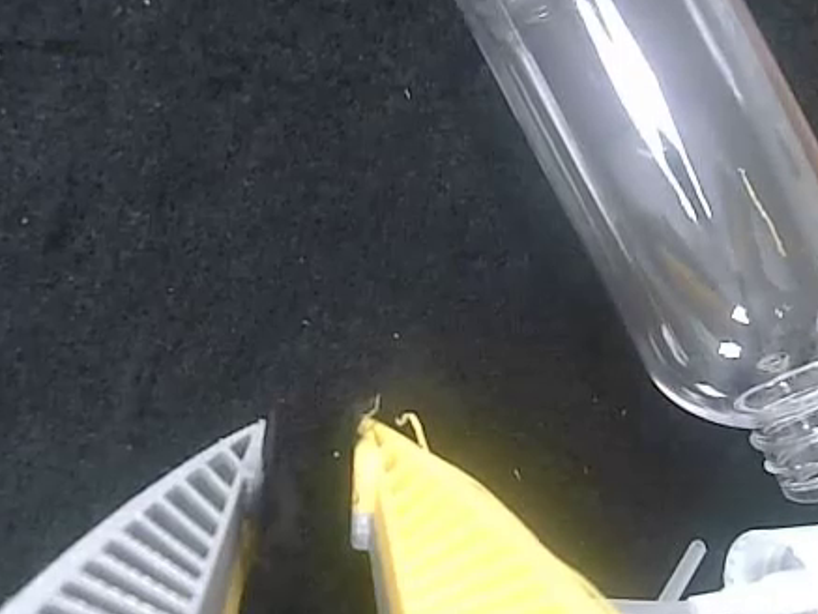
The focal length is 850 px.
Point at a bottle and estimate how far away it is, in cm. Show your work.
Position in the image: (674, 145)
Edge pixels: (588, 249), (811, 133)
Size in the image = sqrt((811 - 588)^2 + (249 - 133)^2) = 251 px
Real size ≈ 4.3 cm
Depth = focal length * real size / size in the image = 850 * 4.3 / 251 = 14.6 cm
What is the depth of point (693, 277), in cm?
14.4
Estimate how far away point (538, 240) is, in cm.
17.1
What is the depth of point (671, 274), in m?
0.14
